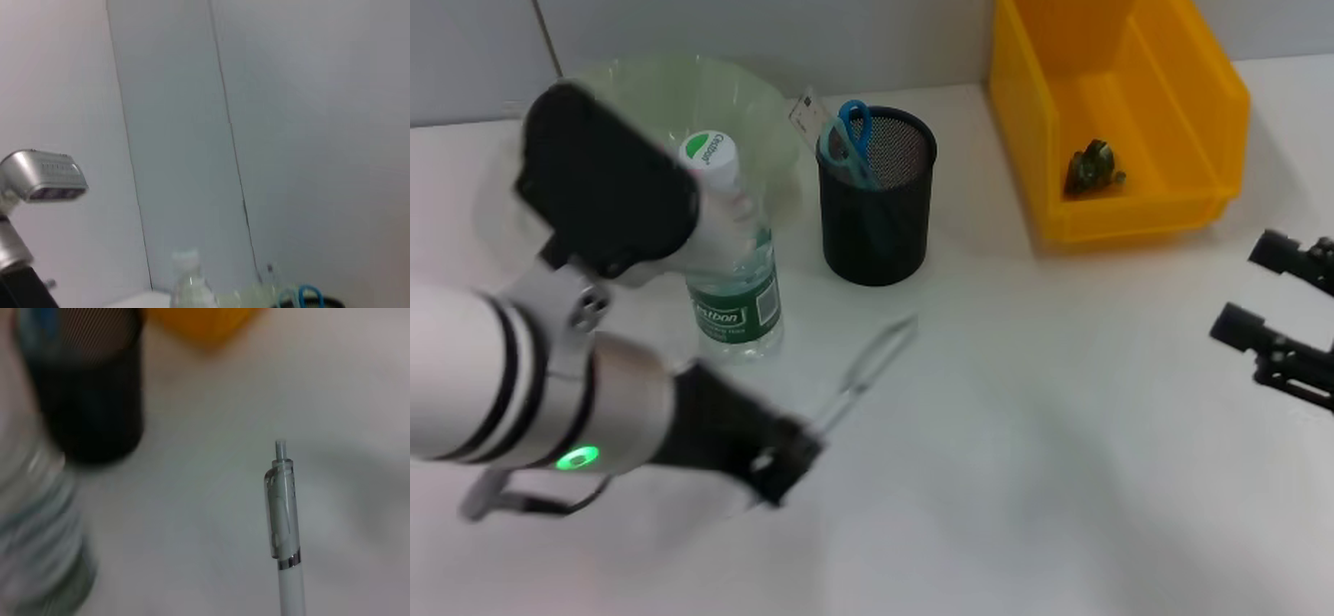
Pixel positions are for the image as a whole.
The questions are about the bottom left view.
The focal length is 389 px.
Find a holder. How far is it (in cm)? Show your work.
Location: (90, 385)
Edge pixels: (35, 386), (141, 386)
Span in the image = 141 - 35 = 106 px
Real span ~ 7.1 cm
Distance = focal length * real span / span in the image = 389 * 7.1 / 106 = 26.1 cm
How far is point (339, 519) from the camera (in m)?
0.30
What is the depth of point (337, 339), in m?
0.40
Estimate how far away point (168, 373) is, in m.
0.36
